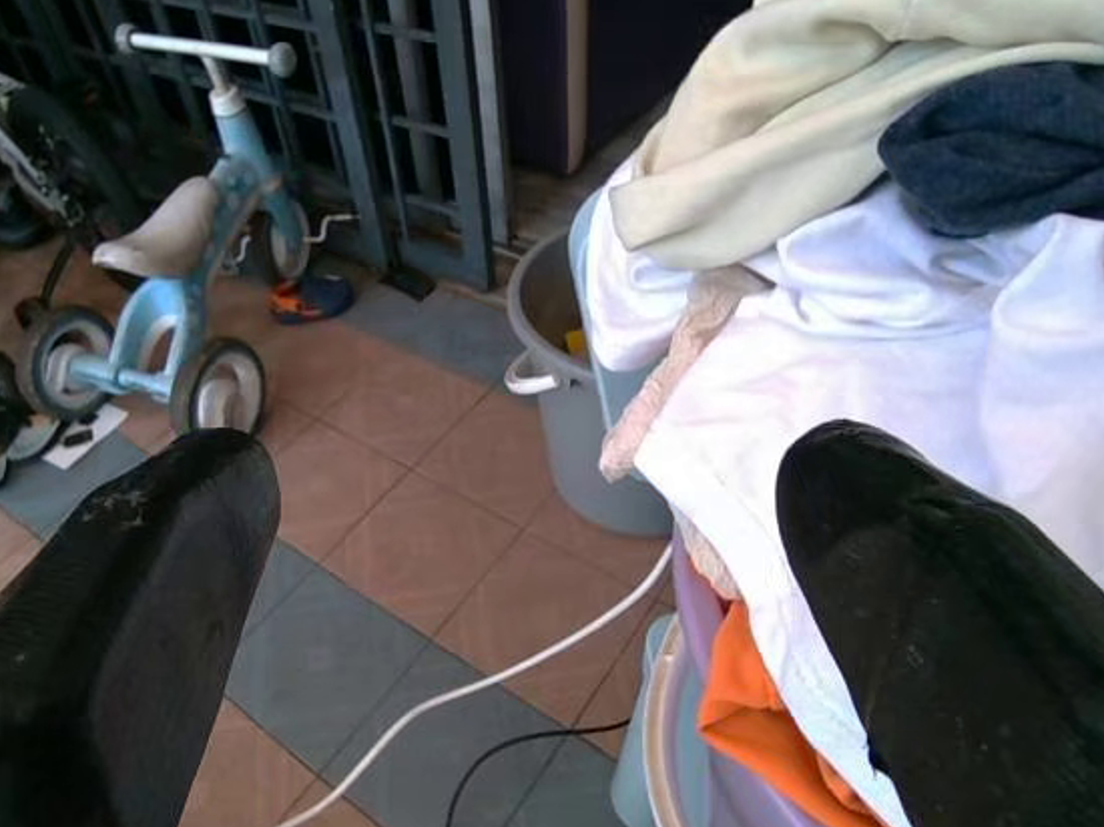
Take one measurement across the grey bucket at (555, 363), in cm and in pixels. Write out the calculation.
True size ≈ 34.3 cm
Opposite edges: (519, 264), (618, 531)
Size in pixels = sqrt((618 - 519)^2 + (531 - 264)^2) = 285 px
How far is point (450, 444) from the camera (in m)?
1.105
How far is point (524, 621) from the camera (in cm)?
93.6
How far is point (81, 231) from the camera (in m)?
1.327
